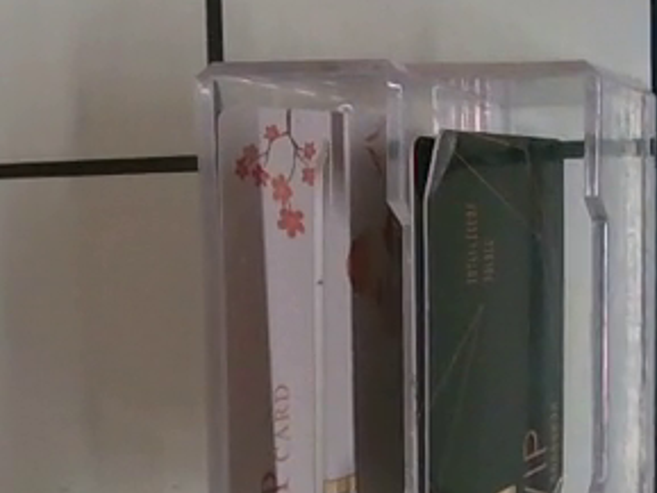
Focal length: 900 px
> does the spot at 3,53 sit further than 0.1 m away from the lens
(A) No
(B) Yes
(B)
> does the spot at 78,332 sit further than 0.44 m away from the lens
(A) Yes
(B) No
(B)
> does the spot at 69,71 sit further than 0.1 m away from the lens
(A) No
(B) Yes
(B)
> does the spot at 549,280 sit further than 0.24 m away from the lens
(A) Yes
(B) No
(B)
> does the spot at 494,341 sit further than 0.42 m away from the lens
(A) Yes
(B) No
(B)
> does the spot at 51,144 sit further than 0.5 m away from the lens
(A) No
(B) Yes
(A)
